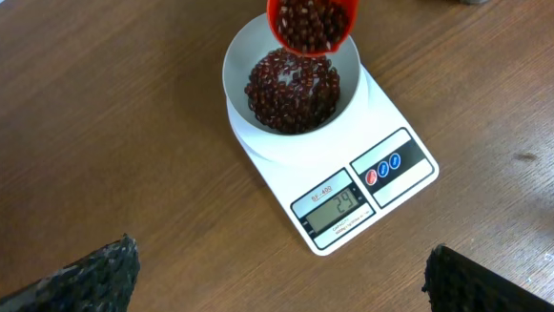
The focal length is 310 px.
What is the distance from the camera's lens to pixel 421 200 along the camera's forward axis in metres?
0.316

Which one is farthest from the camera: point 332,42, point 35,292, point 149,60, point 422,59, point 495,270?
point 149,60

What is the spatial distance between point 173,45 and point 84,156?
0.557ft

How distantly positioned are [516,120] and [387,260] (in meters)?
0.202

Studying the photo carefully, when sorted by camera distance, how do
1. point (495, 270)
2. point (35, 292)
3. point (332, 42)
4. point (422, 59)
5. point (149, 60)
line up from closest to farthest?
point (35, 292) < point (332, 42) < point (495, 270) < point (422, 59) < point (149, 60)

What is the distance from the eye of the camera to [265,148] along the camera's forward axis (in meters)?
0.306

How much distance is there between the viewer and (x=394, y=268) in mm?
308

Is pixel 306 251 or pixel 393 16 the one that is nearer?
pixel 306 251

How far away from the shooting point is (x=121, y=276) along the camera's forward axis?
88 millimetres

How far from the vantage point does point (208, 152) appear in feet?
1.160

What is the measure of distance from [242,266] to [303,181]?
0.364 ft

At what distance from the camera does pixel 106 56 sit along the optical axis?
0.393 metres

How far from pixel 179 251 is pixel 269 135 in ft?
0.525

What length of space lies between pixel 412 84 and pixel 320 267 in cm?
22.1

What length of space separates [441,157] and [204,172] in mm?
257

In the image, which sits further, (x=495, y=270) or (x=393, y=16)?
(x=393, y=16)

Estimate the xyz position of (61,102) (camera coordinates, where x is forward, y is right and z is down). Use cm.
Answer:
(38.9, -26.7, -6.6)

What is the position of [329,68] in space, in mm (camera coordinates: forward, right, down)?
(303, 52, -87)

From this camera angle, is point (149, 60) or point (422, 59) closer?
point (422, 59)

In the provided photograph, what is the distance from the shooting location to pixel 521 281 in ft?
0.960

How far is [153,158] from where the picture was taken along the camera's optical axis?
361mm

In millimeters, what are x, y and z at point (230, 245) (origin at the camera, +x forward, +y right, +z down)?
(333, -49, 95)

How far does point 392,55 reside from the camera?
13.58 inches
